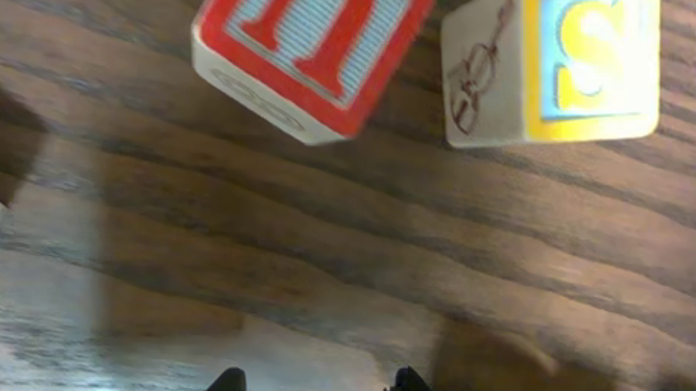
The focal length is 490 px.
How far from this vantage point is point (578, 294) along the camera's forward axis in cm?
13.4

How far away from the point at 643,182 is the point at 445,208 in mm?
59

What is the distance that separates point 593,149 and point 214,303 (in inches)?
4.05

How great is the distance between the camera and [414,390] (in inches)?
3.16

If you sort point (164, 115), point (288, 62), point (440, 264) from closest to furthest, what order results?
1. point (288, 62)
2. point (164, 115)
3. point (440, 264)

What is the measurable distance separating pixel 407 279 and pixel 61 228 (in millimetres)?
77

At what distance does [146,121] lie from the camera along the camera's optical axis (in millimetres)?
100

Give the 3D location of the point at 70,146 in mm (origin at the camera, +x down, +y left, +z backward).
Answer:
(-10, 56, -96)

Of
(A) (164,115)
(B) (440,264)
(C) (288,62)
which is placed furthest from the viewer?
(B) (440,264)

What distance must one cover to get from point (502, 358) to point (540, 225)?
0.036 metres

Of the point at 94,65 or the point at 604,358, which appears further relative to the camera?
the point at 604,358

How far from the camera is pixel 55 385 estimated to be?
0.319 ft

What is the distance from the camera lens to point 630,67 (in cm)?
9.7

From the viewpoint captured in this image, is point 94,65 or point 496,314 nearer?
point 94,65

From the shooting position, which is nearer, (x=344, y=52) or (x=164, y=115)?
(x=344, y=52)

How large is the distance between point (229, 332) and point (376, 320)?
0.035m

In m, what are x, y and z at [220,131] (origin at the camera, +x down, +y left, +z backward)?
(-0.014, 0.027, -0.104)

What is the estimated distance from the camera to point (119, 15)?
9.7 centimetres

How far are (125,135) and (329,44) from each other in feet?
0.158

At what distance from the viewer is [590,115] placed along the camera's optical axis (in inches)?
3.74

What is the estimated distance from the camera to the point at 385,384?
0.120m

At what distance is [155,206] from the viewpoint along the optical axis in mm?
101

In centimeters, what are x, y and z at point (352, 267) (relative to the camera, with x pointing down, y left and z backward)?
(1.7, -0.1, -11.5)
